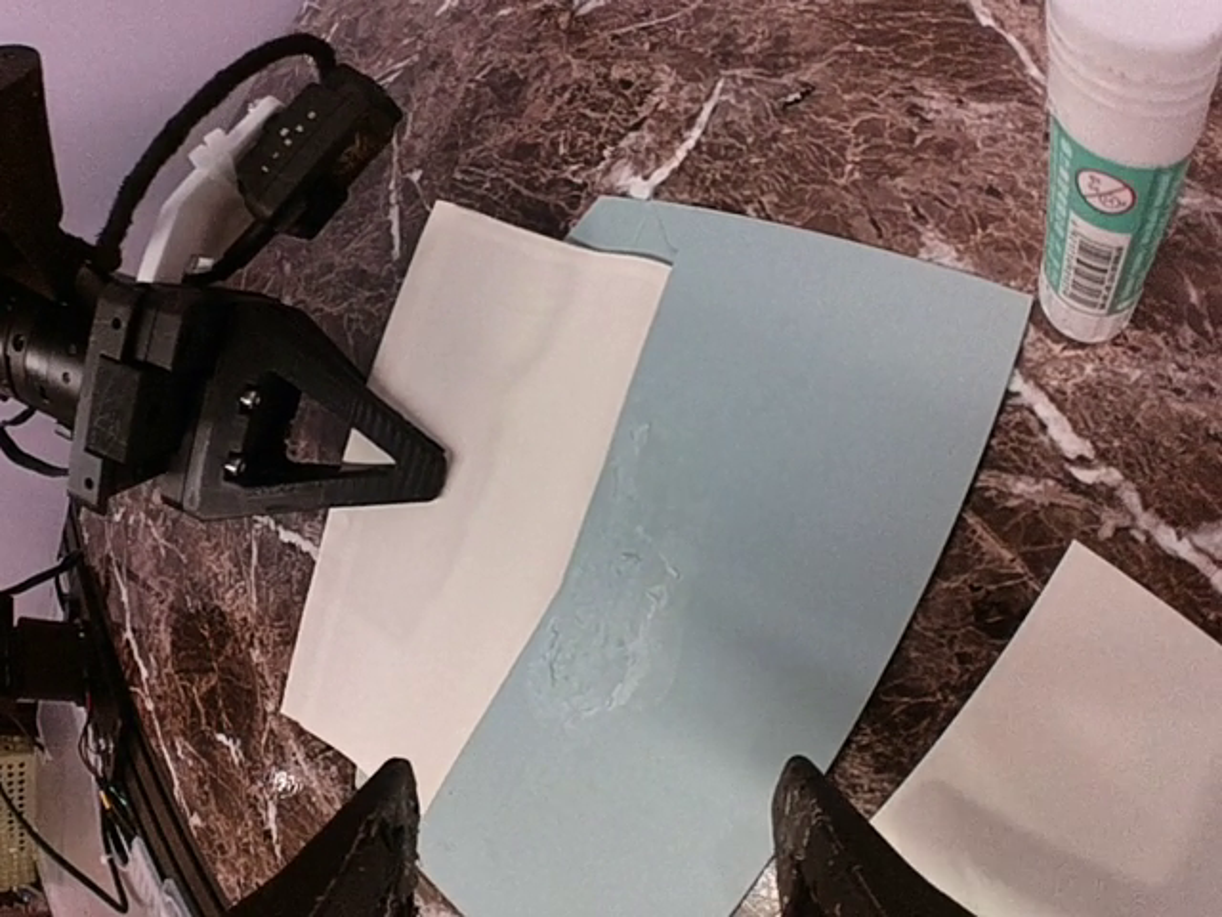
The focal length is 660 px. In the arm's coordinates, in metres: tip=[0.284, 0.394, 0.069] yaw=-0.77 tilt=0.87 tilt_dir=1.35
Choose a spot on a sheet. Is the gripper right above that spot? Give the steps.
Sheet: pixel (1066, 797)
Spot straight below the gripper: (725, 739)
Error right in the image ≈ 0.078 m
Error up in the image ≈ -0.015 m
Image right, in the arm's axes = (cos(yaw), sin(yaw)) = (cos(-0.77), sin(-0.77)) = (0.718, -0.696)
Image up, in the arm's axes = (-sin(yaw), cos(yaw)) = (0.696, 0.718)
Move = error right × image right + error up × image up = 0.078 × (0.718, -0.696) + (-0.015) × (0.696, 0.718) = (0.046, -0.065) m
Target = tip + move = (0.284, 0.394) + (0.046, -0.065) = (0.330, 0.329) m
Length of the move = √(0.046² + (-0.065)²) = 0.080 m
Lined up (within 0.02 m)? 0.080 ≥ 0.02, so no
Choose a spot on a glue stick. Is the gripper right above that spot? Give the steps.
Glue stick: pixel (1104, 218)
Spot straight below the gripper: (725, 739)
Error right in the image ≈ 0.088 m
Error up in the image ≈ 0.080 m
Image right, in the arm's axes = (cos(yaw), sin(yaw)) = (cos(-0.77), sin(-0.77)) = (0.718, -0.696)
Image up, in the arm's axes = (-sin(yaw), cos(yaw)) = (0.696, 0.718)
Move = error right × image right + error up × image up = 0.088 × (0.718, -0.696) + 0.080 × (0.696, 0.718) = (0.119, -0.004) m
Target = tip + move = (0.284, 0.394) + (0.119, -0.004) = (0.403, 0.390) m
Length of the move = √(0.119² + (-0.004)²) = 0.119 m
Lined up (within 0.02 m)? 0.119 ≥ 0.02, so no
